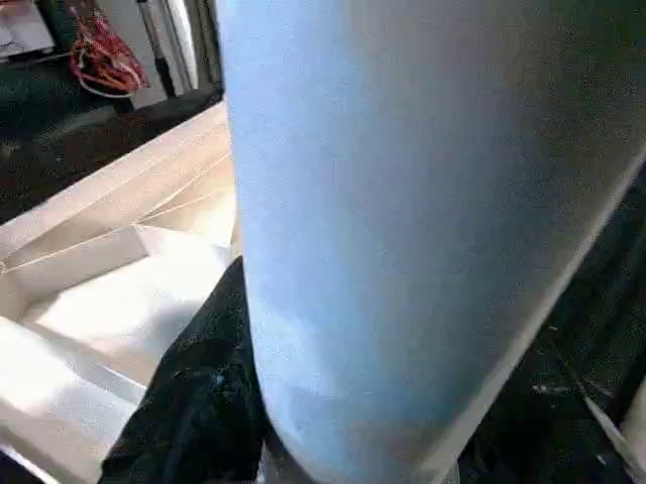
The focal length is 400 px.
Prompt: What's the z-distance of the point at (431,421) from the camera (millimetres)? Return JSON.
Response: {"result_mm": 62}

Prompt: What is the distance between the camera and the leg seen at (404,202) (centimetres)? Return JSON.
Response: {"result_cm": 4.3}

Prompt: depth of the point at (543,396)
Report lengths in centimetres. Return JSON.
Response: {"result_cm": 6.6}

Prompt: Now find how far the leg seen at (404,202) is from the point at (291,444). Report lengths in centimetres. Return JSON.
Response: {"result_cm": 5.4}

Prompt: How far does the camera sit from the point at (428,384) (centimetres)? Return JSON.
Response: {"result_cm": 5.7}

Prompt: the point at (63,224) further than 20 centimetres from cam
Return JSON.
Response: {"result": true}

